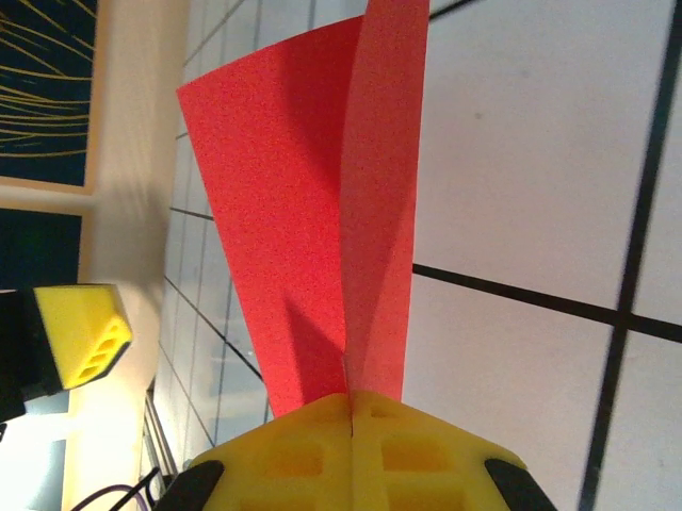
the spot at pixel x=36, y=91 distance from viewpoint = 57.0 centimetres
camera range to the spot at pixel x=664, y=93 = 9.8 centimetres
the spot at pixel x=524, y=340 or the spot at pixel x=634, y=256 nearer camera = The spot at pixel x=634, y=256
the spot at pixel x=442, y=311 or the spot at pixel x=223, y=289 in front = The spot at pixel x=442, y=311
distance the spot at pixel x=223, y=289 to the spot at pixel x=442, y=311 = 26.4 centimetres
